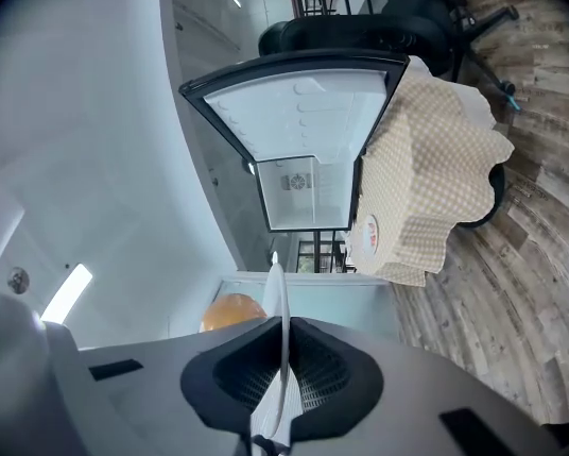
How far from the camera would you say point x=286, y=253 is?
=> The camera is 4779 millimeters from point x=286, y=253.
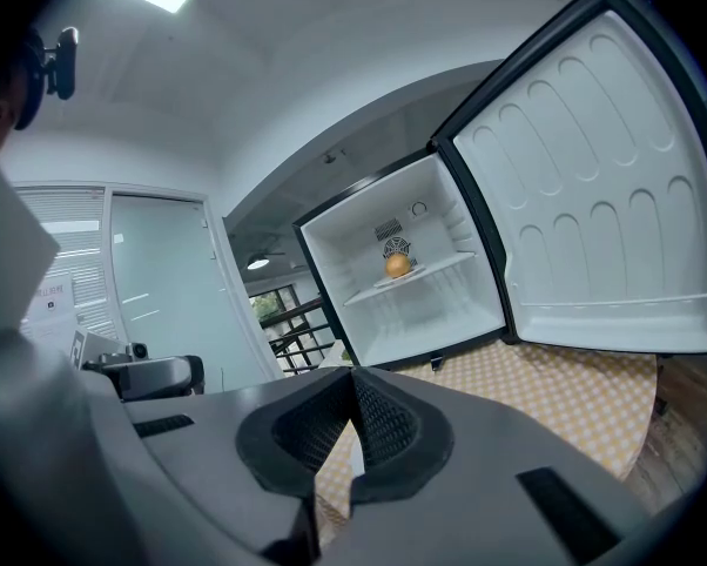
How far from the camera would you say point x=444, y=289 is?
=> The camera is 562 millimeters from point x=444, y=289.
